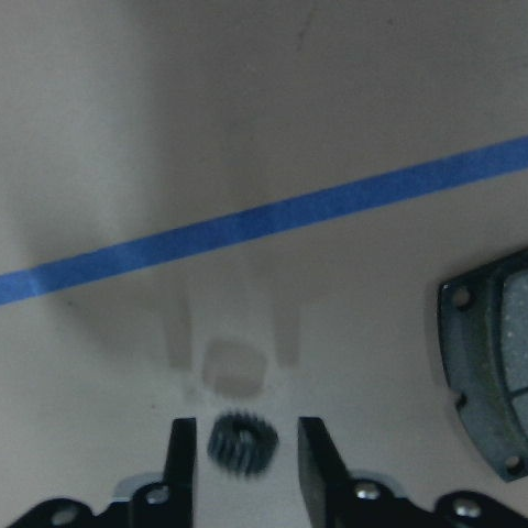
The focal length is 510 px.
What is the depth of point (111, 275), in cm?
16.6
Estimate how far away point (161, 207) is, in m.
0.16
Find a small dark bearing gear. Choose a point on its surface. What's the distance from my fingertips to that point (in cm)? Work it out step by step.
Where the fingertips would meet: pixel (247, 449), depth ≈ 16.0 cm
Small dark bearing gear: pixel (242, 446), depth ≈ 15.0 cm
Ahead = object depth − fingertip depth = 15.0 − 16.0 = -1.0 cm
Right of the fingertips ≈ -0.2 cm
Down from the fingertips ≈ -0.4 cm
Distance = √(ahead² + right² + down²) = √((-1.0)² + (-0.2)² + (-0.4)²) = 1.1 cm
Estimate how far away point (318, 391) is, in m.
0.18
